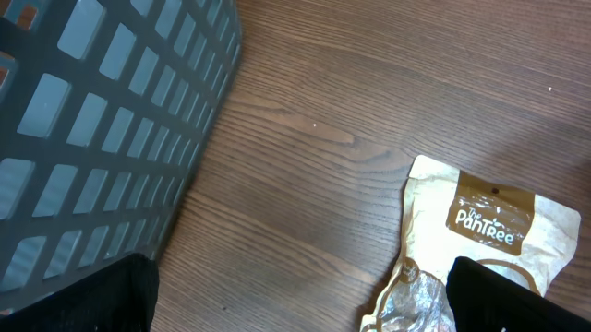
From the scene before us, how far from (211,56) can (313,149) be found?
0.448ft

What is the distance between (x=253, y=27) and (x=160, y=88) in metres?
0.19

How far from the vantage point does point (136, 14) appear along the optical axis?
150mm

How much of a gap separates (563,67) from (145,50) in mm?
383

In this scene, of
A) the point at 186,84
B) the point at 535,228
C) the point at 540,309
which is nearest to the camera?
the point at 540,309

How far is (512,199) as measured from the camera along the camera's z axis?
0.908 ft

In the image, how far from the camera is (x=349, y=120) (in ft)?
1.05

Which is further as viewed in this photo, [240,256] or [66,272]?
[240,256]

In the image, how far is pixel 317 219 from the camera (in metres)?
0.31

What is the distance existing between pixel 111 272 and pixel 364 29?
1.095ft

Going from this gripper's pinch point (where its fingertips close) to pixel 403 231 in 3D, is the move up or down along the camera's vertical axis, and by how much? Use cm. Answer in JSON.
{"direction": "down", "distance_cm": 2.9}

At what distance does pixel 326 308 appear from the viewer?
29.9 cm

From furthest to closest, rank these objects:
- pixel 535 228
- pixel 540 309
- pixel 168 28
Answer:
pixel 535 228 → pixel 168 28 → pixel 540 309

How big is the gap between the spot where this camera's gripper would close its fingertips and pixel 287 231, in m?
0.22

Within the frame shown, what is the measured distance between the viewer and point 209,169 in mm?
330

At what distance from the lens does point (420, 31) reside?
32.3 centimetres

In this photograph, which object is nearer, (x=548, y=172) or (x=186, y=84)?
(x=186, y=84)

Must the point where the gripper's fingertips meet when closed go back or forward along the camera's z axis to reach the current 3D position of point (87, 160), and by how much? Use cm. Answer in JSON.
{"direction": "forward", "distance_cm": 5.7}

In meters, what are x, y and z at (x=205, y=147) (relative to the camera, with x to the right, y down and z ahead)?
(-0.095, -0.021, 0.314)

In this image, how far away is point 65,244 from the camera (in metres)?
0.16

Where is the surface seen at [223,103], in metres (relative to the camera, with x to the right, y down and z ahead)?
(-0.077, -0.066, 0.315)

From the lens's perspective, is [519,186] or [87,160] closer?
[87,160]

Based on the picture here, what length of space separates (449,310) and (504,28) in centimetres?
29.1

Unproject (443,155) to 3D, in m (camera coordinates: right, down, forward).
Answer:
(0.150, -0.012, 0.304)

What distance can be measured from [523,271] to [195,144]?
0.32m

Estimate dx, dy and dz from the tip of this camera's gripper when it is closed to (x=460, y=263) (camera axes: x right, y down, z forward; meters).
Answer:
(0.050, -0.005, -0.006)

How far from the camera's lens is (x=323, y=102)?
0.33 metres
